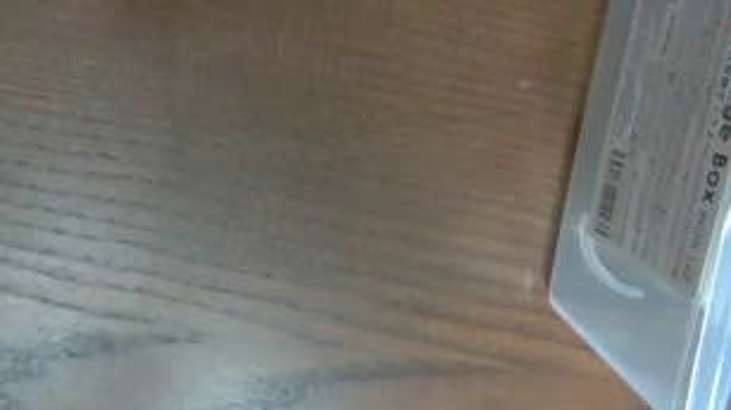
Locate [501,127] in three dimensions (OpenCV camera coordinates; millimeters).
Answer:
(43, -25, 267)

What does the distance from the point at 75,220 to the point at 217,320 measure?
0.192 ft

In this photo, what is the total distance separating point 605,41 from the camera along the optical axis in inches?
10.37

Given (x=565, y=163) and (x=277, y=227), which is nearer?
(x=277, y=227)

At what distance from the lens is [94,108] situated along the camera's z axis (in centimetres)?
23.0

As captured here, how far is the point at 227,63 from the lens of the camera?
0.237 m

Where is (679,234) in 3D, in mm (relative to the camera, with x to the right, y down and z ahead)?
(76, 8, 205)

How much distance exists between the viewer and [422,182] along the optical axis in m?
0.264

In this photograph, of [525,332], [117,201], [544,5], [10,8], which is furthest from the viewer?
[525,332]

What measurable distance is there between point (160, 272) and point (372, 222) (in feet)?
0.238

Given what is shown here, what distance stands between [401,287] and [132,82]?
114 millimetres

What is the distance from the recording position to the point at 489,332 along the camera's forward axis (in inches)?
11.23

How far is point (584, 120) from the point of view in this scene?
0.271 m

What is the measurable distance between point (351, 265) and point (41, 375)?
0.366ft

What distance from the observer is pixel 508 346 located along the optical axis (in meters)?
0.289

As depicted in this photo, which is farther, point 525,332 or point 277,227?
point 525,332

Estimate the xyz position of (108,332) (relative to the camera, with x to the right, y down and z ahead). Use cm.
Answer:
(-8.6, 4.3, 24.9)

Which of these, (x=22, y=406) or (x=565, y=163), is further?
(x=565, y=163)

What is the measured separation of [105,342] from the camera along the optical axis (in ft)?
0.817

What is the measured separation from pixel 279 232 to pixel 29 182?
0.082 meters

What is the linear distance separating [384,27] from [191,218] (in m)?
0.085

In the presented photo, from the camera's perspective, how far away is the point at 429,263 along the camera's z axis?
0.272 metres

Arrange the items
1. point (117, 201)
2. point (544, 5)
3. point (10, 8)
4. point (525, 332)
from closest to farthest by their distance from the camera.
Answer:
point (10, 8) < point (117, 201) < point (544, 5) < point (525, 332)
